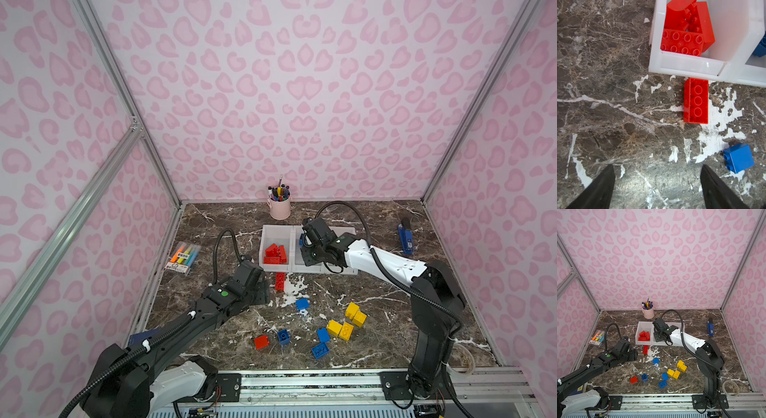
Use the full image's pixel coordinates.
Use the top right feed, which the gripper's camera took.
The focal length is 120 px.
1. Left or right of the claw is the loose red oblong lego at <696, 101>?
Right
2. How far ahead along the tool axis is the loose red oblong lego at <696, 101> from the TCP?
105 mm
